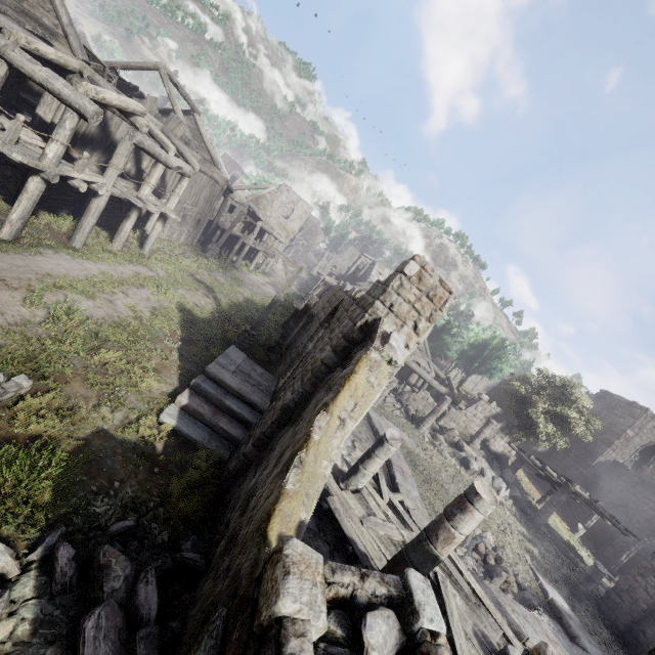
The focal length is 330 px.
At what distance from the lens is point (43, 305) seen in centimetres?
829

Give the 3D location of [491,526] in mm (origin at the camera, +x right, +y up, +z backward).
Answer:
(7727, -9364, -15406)

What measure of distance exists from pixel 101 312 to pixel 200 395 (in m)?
3.89

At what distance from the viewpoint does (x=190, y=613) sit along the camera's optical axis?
4555 mm

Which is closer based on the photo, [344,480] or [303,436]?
[303,436]

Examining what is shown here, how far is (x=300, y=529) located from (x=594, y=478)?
31.8m

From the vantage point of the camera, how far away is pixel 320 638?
8.23 ft

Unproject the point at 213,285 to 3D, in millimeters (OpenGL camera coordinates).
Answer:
(-7001, 2606, -20094)

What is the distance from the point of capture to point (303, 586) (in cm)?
258

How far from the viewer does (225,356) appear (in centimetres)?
1191

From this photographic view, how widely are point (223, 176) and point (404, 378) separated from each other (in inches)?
884

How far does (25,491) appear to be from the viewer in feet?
16.0

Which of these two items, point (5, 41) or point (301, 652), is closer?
point (301, 652)

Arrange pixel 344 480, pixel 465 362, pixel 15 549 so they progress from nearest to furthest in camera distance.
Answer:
pixel 15 549 < pixel 344 480 < pixel 465 362

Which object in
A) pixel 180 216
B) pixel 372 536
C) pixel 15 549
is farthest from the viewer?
pixel 180 216

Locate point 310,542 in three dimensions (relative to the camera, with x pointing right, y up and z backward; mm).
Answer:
(-352, -4494, -6832)

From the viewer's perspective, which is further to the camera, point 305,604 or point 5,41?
point 5,41

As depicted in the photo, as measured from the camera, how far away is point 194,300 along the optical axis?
15961mm

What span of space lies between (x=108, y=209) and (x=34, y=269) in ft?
27.2

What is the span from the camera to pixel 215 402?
9.74 m

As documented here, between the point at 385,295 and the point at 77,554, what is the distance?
21.6 feet

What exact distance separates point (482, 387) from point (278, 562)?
57.9 metres

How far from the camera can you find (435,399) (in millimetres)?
27719
